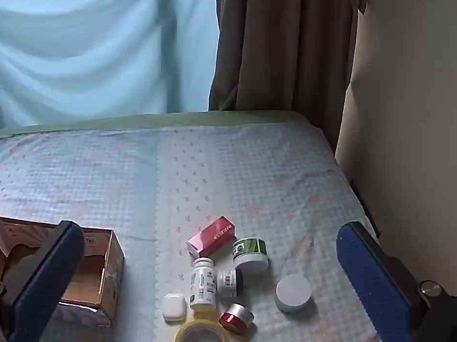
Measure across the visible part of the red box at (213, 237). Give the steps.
Real size ≈ 11.2 cm
Opposite edges: (190, 253), (233, 224)
Size in the image = √((233 − 190)² + (253 − 224)²) = 52 px
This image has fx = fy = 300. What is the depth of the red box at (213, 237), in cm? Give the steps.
Distance from the camera = focal length × real size / size in the image = 300 × 11.2 / 52 = 64.6 cm
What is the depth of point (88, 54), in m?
1.110
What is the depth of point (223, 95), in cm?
108.5
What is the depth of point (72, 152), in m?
0.893
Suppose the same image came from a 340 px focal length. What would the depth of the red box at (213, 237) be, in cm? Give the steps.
Distance from the camera = focal length × real size / size in the image = 340 × 11.2 / 52 = 73.2 cm
